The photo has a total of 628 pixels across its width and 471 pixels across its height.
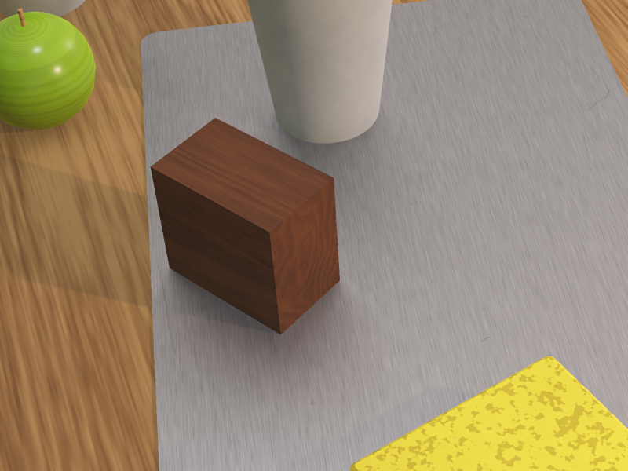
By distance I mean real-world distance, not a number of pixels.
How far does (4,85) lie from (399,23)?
0.237m

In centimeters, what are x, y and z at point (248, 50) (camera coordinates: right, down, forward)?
(-3.8, -10.8, 77.1)

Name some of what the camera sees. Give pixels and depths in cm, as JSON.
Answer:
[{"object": "block", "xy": [248, 223], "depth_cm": 57.2}]

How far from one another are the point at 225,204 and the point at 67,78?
0.165m

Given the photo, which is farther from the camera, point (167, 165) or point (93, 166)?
point (93, 166)

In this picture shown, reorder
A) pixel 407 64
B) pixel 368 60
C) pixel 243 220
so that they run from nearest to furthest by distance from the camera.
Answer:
pixel 243 220 → pixel 368 60 → pixel 407 64

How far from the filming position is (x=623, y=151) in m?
0.689

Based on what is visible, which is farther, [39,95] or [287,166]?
[39,95]

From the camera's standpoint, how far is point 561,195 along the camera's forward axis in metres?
0.668

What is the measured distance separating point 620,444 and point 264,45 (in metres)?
0.281

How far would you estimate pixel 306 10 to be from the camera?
63.6cm

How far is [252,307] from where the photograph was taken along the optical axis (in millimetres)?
613

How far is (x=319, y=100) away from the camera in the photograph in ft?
2.239

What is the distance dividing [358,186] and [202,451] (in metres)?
0.180

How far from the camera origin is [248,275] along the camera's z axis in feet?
1.962

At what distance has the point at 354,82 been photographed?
0.678 metres

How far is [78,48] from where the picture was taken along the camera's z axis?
70.4 cm

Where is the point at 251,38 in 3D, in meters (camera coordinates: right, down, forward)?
(-0.037, -0.117, 0.780)
